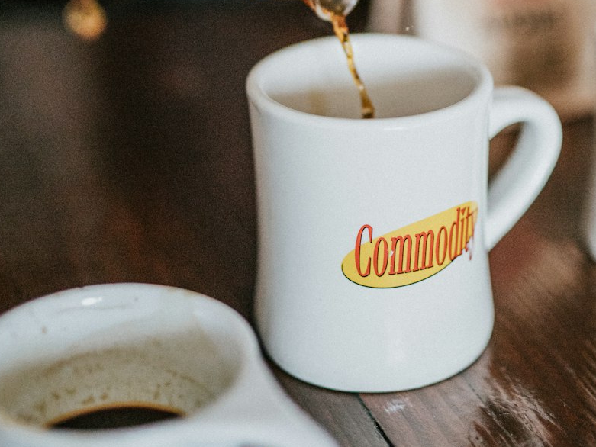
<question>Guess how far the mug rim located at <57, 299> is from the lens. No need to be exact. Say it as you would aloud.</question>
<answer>forty-five centimetres</answer>
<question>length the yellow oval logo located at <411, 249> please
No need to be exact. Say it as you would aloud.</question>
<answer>four centimetres</answer>
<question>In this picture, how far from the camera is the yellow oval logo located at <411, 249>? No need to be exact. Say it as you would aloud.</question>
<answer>forty-eight centimetres</answer>
